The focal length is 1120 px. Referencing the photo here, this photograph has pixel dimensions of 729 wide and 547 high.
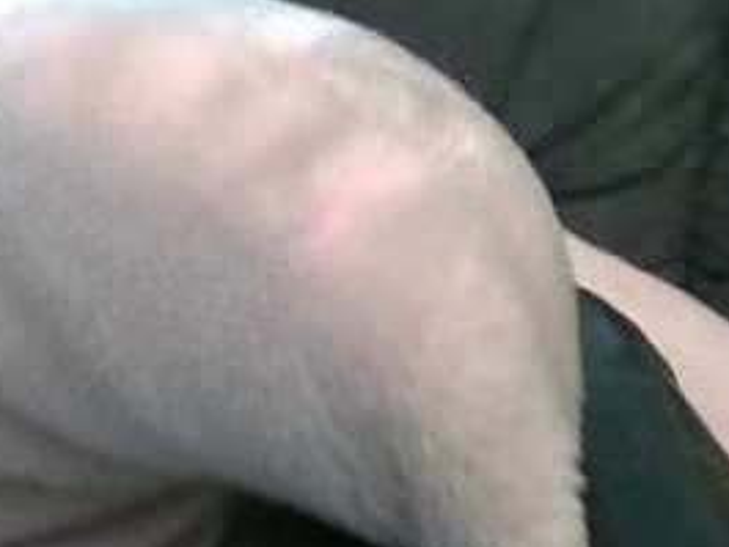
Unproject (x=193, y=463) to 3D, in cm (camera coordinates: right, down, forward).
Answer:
(-1.0, 1.1, 6.4)

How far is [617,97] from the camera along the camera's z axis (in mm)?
688

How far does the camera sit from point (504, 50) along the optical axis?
0.681 m

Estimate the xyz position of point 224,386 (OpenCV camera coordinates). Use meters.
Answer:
(-0.008, 0.006, 0.060)

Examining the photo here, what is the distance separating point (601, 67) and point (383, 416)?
0.656 meters

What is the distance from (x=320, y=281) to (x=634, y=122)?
26.00 inches

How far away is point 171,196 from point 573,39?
2.130 ft

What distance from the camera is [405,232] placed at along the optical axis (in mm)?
61

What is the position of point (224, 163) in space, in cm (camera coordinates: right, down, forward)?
(-0.8, -0.6, 6.2)

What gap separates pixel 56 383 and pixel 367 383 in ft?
0.064

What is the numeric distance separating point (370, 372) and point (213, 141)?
0.016 m

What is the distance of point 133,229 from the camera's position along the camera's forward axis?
6.1 cm

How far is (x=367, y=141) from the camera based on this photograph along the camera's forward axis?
0.211 ft

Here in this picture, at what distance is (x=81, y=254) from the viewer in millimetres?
62

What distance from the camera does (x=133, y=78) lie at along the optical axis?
6.4 cm

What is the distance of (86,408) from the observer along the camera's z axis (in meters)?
0.064

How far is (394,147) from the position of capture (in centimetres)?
6.4
